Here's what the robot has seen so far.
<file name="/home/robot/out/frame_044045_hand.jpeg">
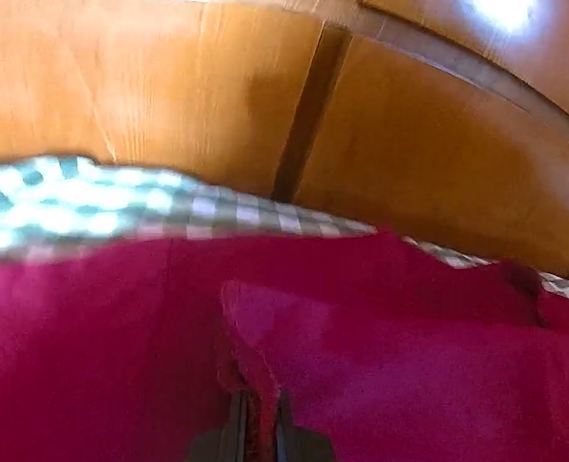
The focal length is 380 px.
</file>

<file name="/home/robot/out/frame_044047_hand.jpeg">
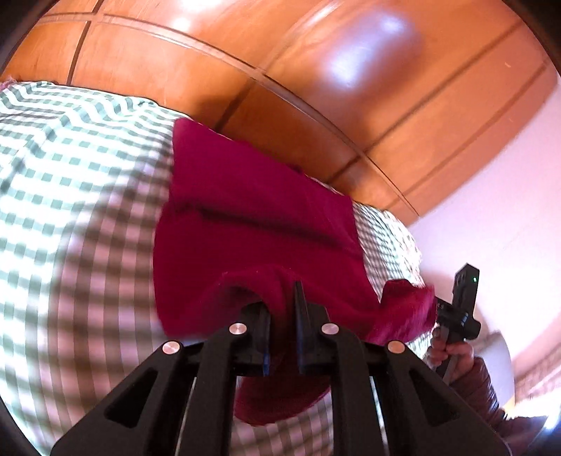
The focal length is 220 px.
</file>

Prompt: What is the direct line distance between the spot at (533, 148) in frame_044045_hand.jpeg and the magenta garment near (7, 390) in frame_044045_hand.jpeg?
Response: Roughly 36.0 centimeters

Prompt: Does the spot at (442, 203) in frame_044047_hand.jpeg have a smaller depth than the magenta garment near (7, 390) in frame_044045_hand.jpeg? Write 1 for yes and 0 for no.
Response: 0

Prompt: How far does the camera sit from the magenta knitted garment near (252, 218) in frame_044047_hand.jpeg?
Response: Roughly 27.2 centimeters

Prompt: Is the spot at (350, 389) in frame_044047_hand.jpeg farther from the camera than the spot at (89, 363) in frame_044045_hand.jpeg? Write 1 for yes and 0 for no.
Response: 0

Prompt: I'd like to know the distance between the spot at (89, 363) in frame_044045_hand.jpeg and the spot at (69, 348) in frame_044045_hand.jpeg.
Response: Roughly 1.1 centimeters

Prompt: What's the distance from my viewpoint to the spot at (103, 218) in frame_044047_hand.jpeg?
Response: Roughly 15.7 centimeters

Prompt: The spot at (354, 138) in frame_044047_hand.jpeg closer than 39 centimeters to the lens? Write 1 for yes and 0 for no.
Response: 0

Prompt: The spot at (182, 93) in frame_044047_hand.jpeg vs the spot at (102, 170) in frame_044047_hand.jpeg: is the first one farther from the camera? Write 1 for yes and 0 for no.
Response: 1

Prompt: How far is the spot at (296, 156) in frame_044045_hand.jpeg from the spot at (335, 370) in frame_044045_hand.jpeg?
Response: Roughly 16.7 centimeters

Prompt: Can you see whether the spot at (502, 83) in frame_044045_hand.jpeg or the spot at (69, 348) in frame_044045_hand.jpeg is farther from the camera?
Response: The spot at (502, 83) in frame_044045_hand.jpeg

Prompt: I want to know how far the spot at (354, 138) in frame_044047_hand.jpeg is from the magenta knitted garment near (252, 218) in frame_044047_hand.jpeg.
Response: Roughly 42.6 centimeters

